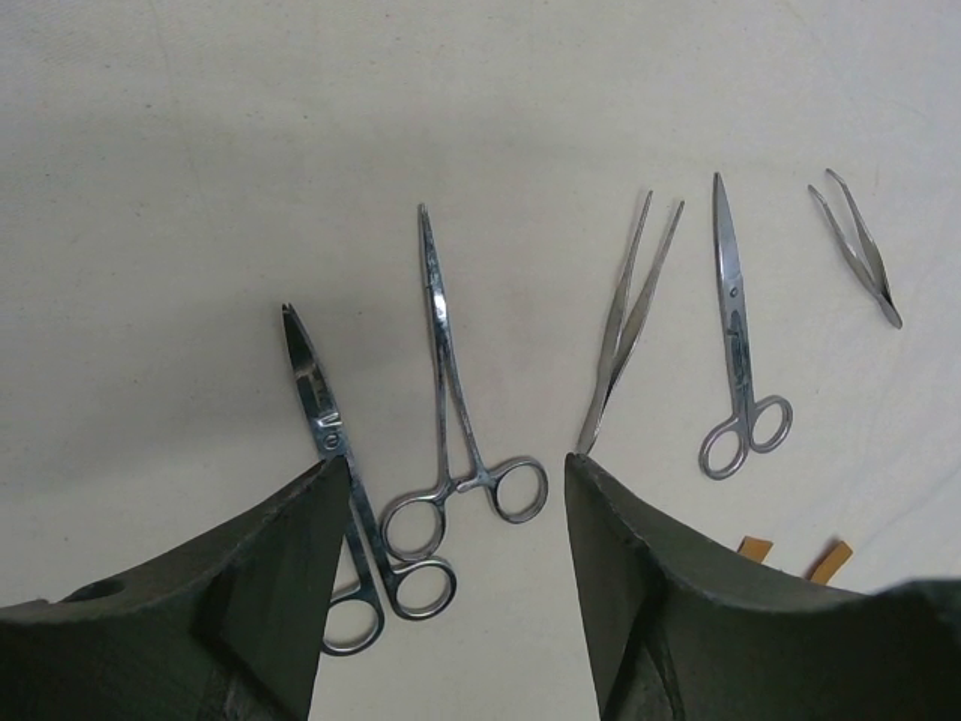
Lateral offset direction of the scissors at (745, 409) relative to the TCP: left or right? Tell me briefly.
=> Measured against the claw, the scissors at (745, 409) lie right.
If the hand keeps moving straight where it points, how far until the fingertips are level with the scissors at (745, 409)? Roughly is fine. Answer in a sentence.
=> In the pointing direction, the distance still to close between the jaws and the scissors at (745, 409) is 8 centimeters.
